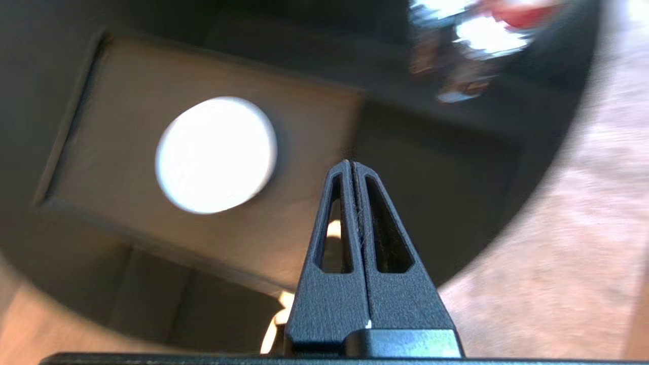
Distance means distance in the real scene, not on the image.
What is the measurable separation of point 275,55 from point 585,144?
76.4 cm

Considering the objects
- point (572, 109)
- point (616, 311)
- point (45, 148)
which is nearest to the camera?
point (572, 109)

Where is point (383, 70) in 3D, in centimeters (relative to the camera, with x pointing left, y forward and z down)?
(-6.9, 38.8, -13.6)

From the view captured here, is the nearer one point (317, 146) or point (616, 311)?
point (317, 146)

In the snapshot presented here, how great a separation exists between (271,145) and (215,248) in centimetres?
14.2

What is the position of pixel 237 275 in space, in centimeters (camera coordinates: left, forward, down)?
(10.5, 38.4, 10.8)

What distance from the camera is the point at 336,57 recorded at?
398 mm

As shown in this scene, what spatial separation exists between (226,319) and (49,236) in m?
0.267

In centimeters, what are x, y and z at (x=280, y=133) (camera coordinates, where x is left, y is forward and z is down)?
(5.5, 39.4, -6.2)

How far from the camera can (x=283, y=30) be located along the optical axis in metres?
0.414

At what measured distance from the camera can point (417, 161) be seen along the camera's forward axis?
14.57 inches

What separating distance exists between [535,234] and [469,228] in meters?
0.523

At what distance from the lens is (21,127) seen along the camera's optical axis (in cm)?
45.1

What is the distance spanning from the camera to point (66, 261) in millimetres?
417

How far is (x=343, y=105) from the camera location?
1.275ft

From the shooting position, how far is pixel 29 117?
17.78 inches

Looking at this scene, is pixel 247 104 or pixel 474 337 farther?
pixel 474 337

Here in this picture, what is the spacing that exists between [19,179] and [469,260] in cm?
58.7

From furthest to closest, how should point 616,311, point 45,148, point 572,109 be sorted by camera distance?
point 616,311, point 45,148, point 572,109

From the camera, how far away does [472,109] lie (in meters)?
0.367

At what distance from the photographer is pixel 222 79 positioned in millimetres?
416

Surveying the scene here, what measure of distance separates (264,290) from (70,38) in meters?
0.449

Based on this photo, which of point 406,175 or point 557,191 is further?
point 557,191
